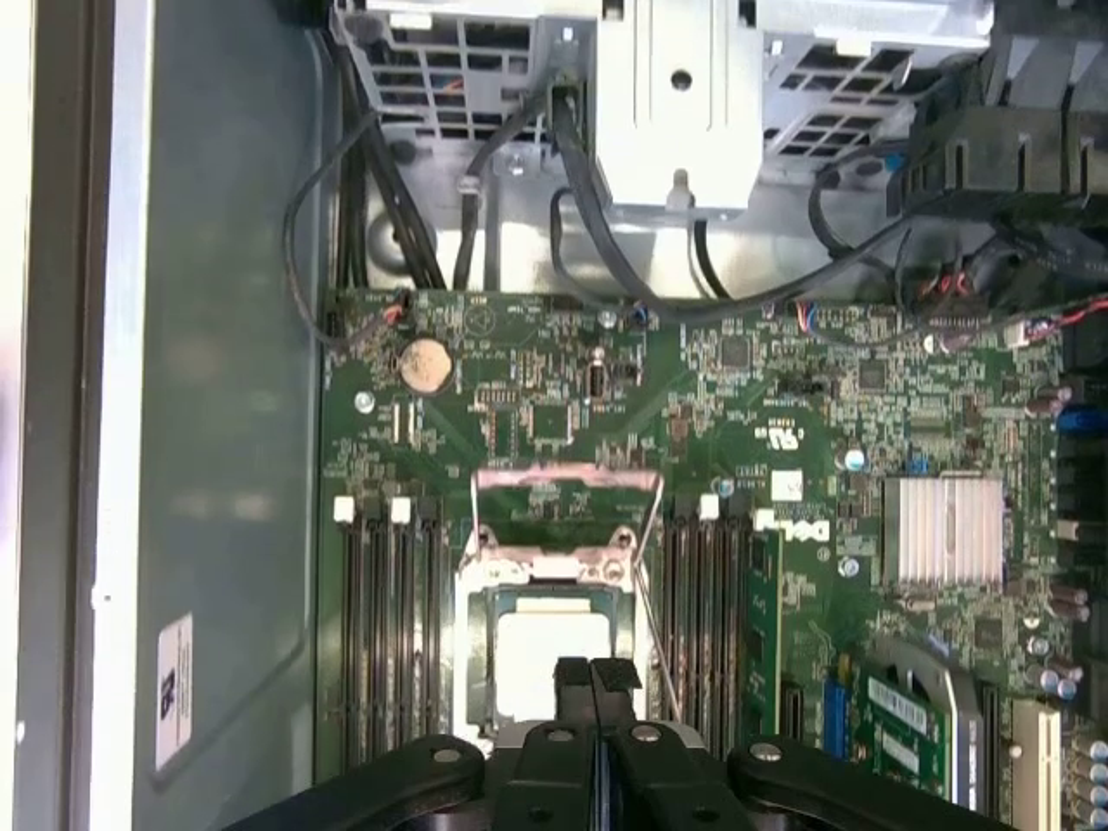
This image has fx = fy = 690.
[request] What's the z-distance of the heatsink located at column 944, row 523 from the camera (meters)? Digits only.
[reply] 0.274
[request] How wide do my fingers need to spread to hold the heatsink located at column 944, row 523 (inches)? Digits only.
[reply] 1.8
